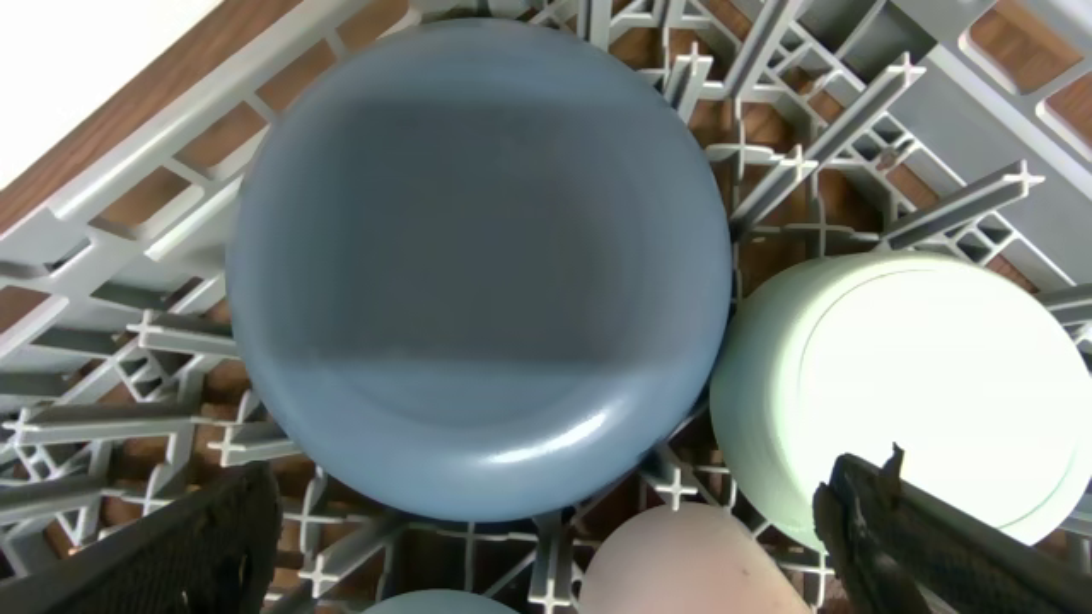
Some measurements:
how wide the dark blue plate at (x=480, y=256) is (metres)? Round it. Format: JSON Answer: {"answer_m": 0.17}
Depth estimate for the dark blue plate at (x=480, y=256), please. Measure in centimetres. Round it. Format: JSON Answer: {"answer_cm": 18}
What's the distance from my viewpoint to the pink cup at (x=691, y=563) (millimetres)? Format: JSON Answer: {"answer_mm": 180}
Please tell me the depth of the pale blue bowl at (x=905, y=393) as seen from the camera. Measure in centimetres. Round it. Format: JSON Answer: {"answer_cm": 17}
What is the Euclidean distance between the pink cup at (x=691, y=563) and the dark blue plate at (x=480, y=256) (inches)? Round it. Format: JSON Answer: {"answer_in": 5}
